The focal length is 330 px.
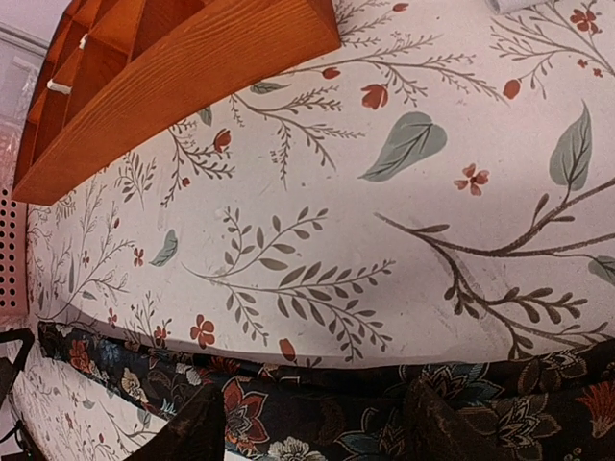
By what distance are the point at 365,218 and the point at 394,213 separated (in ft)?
0.035

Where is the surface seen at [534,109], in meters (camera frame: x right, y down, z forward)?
(0.078, -0.041, 0.089)

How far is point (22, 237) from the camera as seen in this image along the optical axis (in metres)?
0.321

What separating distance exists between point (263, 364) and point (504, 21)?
0.557ft

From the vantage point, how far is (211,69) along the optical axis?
5.24 inches

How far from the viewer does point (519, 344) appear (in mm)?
85

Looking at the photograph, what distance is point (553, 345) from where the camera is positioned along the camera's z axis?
3.09 inches

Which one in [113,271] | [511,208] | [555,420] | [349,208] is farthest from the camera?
[113,271]

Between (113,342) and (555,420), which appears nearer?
(555,420)

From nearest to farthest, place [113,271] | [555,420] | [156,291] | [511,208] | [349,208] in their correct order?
[555,420] < [511,208] < [349,208] < [156,291] < [113,271]

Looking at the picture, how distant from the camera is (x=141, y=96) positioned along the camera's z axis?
0.142m

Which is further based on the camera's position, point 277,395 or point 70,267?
point 70,267

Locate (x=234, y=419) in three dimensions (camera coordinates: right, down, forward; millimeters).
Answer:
(-30, 77, 115)

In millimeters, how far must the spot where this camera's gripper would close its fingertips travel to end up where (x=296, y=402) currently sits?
16

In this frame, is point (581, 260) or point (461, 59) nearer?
point (581, 260)

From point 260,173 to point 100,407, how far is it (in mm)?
225

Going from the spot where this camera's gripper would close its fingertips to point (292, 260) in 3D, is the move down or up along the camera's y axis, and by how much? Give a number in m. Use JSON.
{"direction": "up", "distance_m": 0.040}

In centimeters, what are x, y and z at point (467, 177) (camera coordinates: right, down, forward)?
(5.3, -1.7, 9.9)

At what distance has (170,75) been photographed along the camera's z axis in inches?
5.17

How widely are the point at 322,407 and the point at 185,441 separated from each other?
52mm

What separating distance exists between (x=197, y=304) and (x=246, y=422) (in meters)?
0.062

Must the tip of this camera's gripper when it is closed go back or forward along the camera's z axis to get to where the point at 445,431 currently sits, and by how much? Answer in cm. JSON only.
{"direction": "back", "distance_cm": 3.2}

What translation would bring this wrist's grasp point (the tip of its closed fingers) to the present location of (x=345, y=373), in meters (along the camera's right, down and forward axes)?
(0.012, -0.001, 0.015)

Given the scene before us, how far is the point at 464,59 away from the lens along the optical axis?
102 mm

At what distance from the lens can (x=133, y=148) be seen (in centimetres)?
19.7

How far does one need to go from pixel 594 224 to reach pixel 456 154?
0.053 metres

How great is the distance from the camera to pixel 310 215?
0.412 ft
